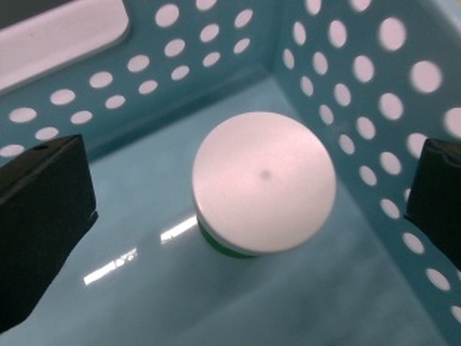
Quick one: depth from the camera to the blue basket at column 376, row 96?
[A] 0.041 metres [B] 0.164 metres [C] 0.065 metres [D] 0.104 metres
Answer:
[D]
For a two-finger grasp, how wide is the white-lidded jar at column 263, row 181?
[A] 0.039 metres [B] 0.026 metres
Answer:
[A]
